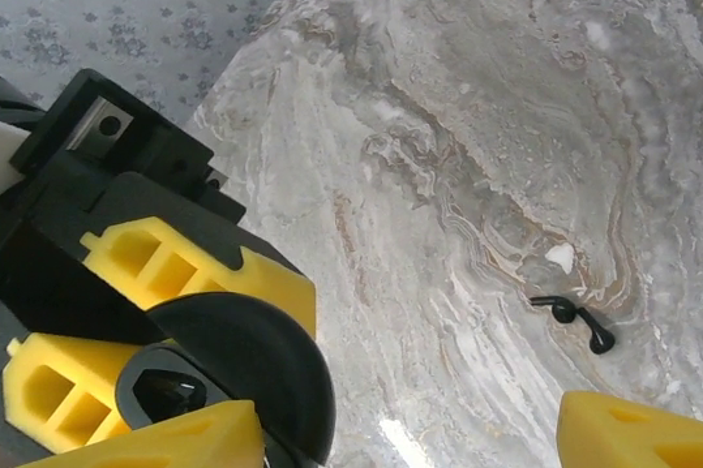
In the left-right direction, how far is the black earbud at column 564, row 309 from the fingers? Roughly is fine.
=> Best guess: 104 mm to the right.
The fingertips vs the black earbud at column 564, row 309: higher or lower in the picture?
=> The fingertips are lower in the picture.
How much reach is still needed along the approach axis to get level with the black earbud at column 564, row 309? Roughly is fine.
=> 207 mm ahead.
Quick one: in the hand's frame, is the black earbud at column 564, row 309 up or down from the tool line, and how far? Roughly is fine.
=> It's 119 mm down.
